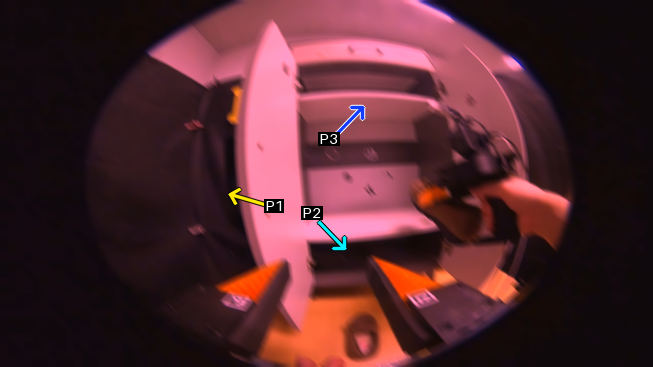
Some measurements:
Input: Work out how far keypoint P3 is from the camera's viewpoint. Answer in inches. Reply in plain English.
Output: It's 19.5 inches away.
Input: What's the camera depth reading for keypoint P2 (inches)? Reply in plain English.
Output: I'd estimate 25.7 inches.
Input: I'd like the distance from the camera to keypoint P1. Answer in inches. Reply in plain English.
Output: Looks like 33.6 inches.
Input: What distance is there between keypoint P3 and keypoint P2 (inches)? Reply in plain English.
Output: They're about 25.2 inches apart.
